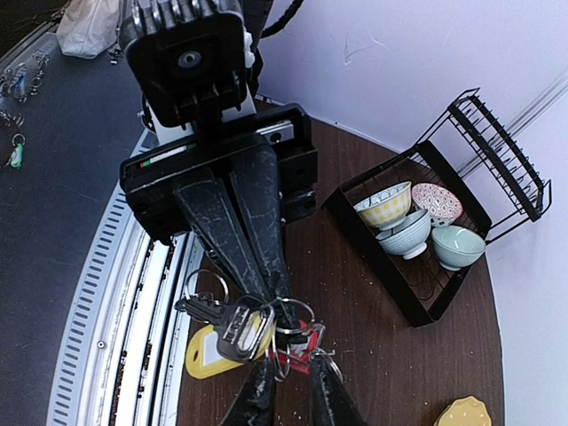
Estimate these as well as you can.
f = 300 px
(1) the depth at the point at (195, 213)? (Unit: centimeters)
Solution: I'd estimate 11.9 centimeters.
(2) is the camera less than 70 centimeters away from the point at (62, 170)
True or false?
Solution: True.
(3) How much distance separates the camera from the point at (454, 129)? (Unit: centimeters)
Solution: 72.3 centimeters.
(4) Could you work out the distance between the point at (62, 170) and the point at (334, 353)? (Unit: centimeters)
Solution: 50.6 centimeters or so.
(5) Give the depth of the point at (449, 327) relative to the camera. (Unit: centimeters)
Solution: Approximately 52.2 centimeters.
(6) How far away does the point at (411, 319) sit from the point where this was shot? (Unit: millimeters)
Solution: It's about 467 millimeters away.
